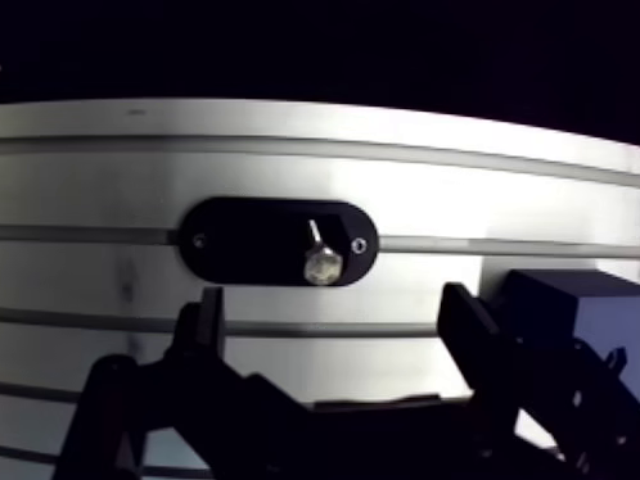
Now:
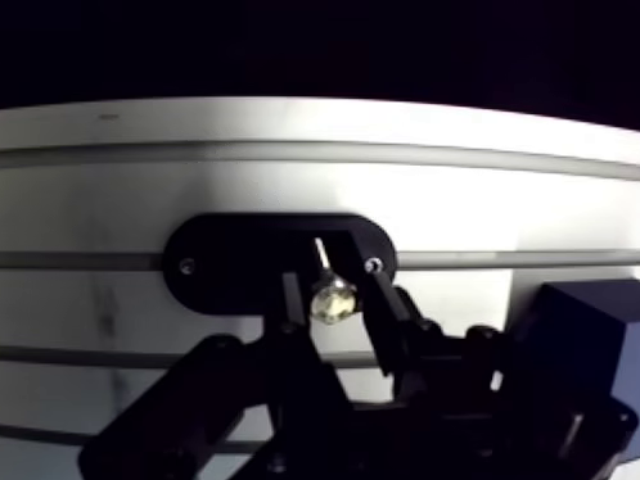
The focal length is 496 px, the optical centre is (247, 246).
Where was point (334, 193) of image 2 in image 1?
[329, 183]
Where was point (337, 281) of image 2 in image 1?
[326, 249]
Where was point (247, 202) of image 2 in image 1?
[253, 188]
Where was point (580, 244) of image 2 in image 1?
[545, 237]
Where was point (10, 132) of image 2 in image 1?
[49, 121]
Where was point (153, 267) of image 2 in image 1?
[170, 242]
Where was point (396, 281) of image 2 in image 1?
[377, 262]
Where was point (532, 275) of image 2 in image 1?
[501, 262]
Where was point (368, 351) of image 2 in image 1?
[354, 322]
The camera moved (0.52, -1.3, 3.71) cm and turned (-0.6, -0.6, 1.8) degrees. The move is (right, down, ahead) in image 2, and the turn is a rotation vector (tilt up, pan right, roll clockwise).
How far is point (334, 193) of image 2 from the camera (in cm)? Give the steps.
In image 1: (329, 183)
Lens distortion: small
Without the rotation = (329, 183) rotated by (0.6, 0.6, -1.8) degrees = (332, 175)
Shift in y = 175 − 193 = -18 px
Pixels from centre = 175 − 246 = -71 px
Depth = (focal length × move down − pixels from centre × move ahead) ÷ shift = (496 × (-1.3) − (-71) × 3.71) ÷ (-18) = (-644.8 − (-263.41)) ÷ (-18) = -381.39 ÷ (-18) = 21.2 cm
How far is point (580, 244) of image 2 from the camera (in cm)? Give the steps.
In image 1: (545, 237)
Lens distortion: too large to triangulate
Estimated depth ≈ 22.3 cm
